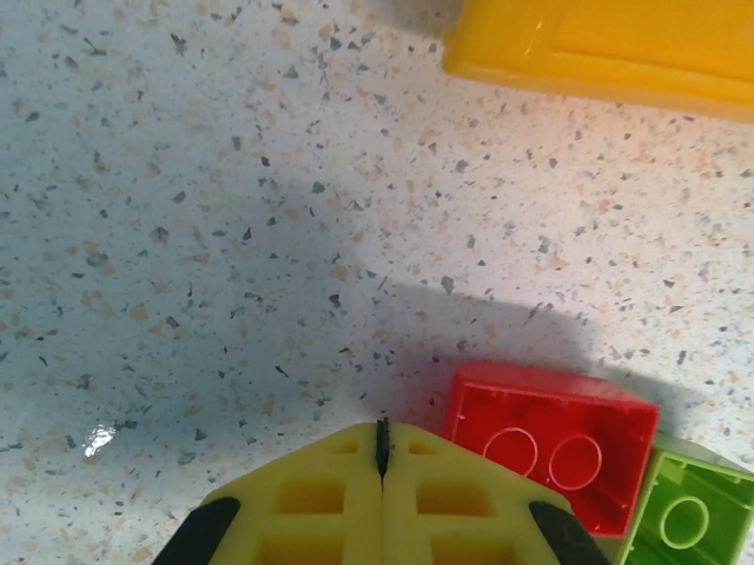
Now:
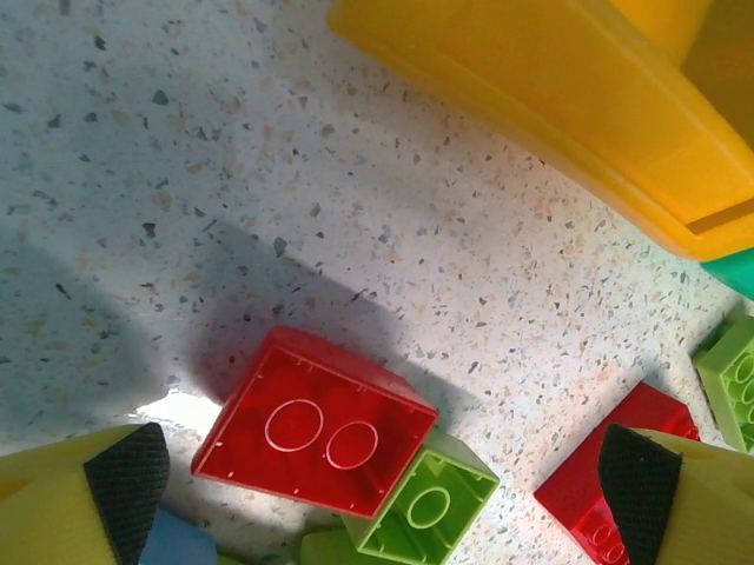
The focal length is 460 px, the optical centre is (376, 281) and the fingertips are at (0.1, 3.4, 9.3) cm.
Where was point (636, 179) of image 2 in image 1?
out of view
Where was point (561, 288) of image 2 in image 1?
out of view
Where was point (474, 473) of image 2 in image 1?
[728, 475]
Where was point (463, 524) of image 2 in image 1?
[734, 539]
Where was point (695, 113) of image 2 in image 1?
out of view
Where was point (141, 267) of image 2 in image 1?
[336, 335]
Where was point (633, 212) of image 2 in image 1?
out of view
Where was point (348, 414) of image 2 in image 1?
[559, 432]
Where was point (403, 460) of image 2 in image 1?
[637, 468]
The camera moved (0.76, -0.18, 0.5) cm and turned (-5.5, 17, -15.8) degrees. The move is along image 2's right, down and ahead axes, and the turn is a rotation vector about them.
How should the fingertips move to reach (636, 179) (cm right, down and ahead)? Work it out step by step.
Match in image 1: out of view, so can't triangulate
Depth by eye ≈ 10.4 cm
Right of the camera = (x − centre x) × depth / focal length = (636 − 376) × 10.4 / 460 = 5.9 cm
Down from the camera = (y − centre y) × depth / focal length = (179 − 281) × 10.4 / 460 = -2.3 cm
From the fingertips = (right, down, depth) − fingertips = (5.9, -2.3, 10.4) − (0.1, 3.4, 9.3) = (5.8, -5.7, 1.1) cm
Would the fingertips close on that exact spot? no
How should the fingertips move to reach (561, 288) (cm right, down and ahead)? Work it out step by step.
Match in image 1: out of view, so can't triangulate
Depth by eye ≈ 15.0 cm
Right of the camera = (x − centre x) × depth / focal length = (561 − 376) × 15.0 / 460 = 6.0 cm
Down from the camera = (y − centre y) × depth / focal length = (288 − 281) × 15.0 / 460 = 0.2 cm
From the fingertips = (right, down, depth) − fingertips = (6.0, 0.2, 15.0) − (0.1, 3.4, 9.3) = (5.9, -3.2, 5.7) cm
Would the fingertips close on that exact spot? no
